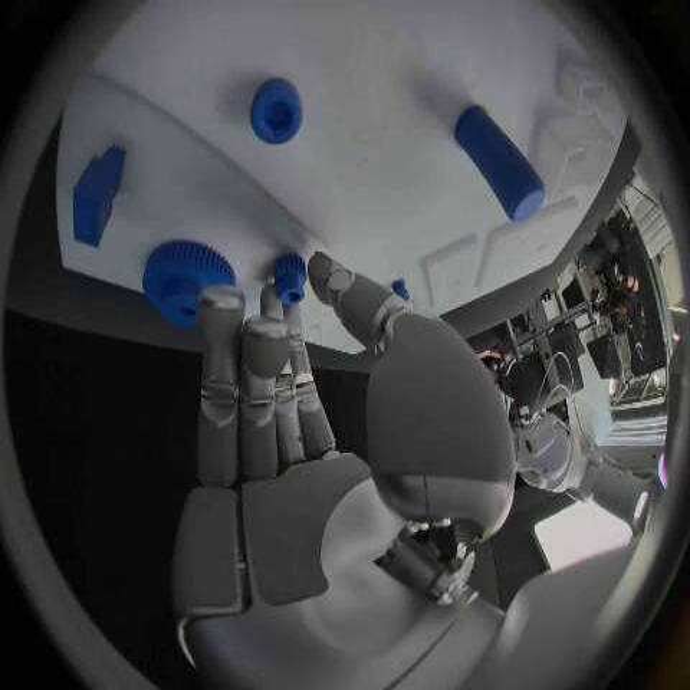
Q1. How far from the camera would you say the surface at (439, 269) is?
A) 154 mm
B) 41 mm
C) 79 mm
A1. A) 154 mm

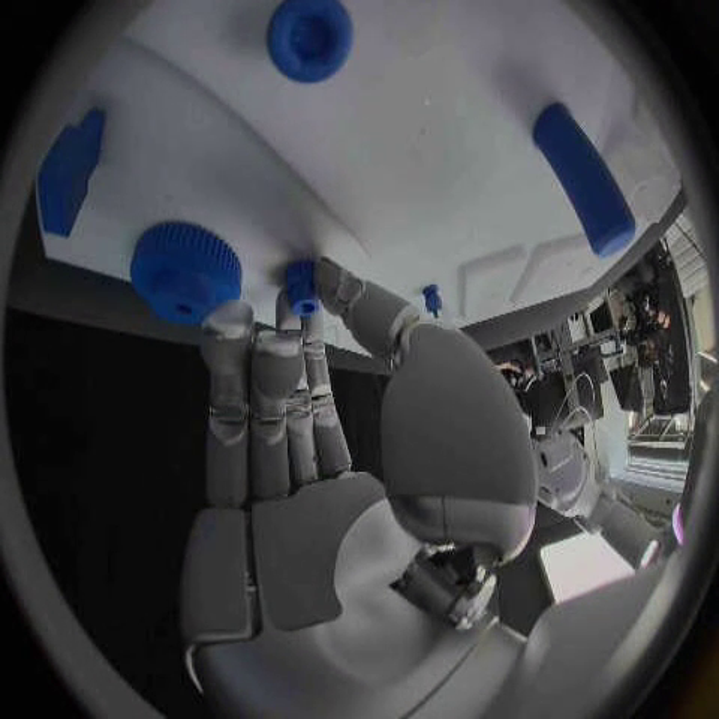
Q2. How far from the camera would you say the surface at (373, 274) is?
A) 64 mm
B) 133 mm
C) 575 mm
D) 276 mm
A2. B) 133 mm

